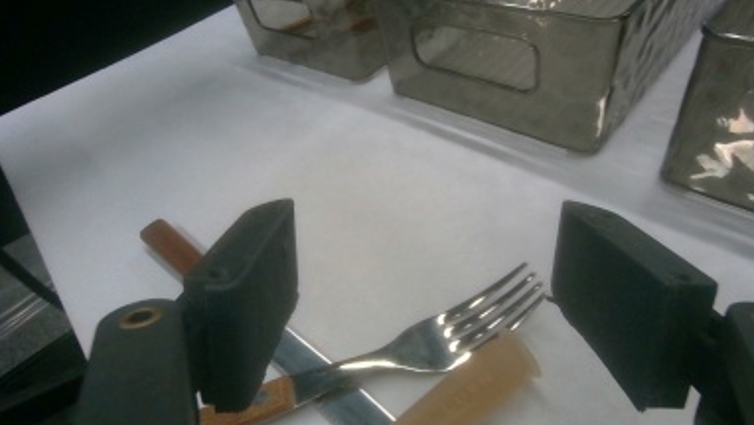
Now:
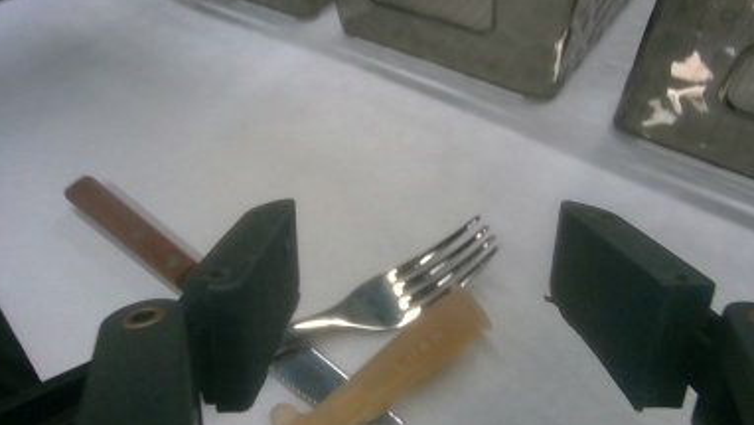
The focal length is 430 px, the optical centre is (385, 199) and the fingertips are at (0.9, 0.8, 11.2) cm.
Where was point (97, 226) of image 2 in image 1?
[166, 265]
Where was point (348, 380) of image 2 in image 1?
[395, 421]
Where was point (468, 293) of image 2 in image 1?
[518, 338]
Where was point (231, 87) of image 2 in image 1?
[291, 142]
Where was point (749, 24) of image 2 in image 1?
out of view
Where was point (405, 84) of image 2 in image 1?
[452, 139]
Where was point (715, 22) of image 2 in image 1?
out of view
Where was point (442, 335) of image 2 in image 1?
[491, 378]
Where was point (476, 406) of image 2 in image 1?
out of view
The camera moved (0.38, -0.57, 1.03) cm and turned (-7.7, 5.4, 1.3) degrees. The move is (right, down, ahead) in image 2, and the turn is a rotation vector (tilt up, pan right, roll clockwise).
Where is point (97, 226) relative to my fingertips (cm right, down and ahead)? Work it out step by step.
Match in image 1: (166, 265)
Lens distortion: small, but there's too little parallax to triangulate reliably
Depth ≈ 21.9 cm
Right of the camera = (x - centre x) * depth / focal length = (97 - 385) * 21.9 / 430 = -14.7 cm
Down from the camera = (y - centre y) * depth / focal length = (226 - 199) * 21.9 / 430 = 1.4 cm
From the fingertips = (right, down, depth) - fingertips = (-14.7, 1.4, 21.9) - (0.9, 0.8, 11.2) = (-15.6, 0.6, 10.7) cm
Between the fingers? no
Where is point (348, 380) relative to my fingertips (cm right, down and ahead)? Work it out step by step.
Match in image 1: (395, 421)
Lens distortion: small
Without the rotation = (395, 421) rotated by (7.7, -5.4, -1.3) degrees = (359, 353)
Shift in y = 353 - 380 = -27 px
Pixels from centre = 353 - 199 = 154 px
Depth = (focal length * move down - pixels from centre * move ahead) / shift = (430 * (-0.57) - 154 * 1.03) / (-27) = (-245.1 - 158.62) / (-27) = -403.72 / (-27) = 15.0 cm
Right of the camera = (x - centre x) * depth / focal length = (348 - 385) * 15.0 / 430 = -1.3 cm
Down from the camera = (y - centre y) * depth / focal length = (380 - 199) * 15.0 / 430 = 6.3 cm
From the fingertips = (right, down, depth) - fingertips = (-1.3, 6.3, 15.0) - (0.9, 0.8, 11.2) = (-2.2, 5.5, 3.8) cm
Between the fingers? no
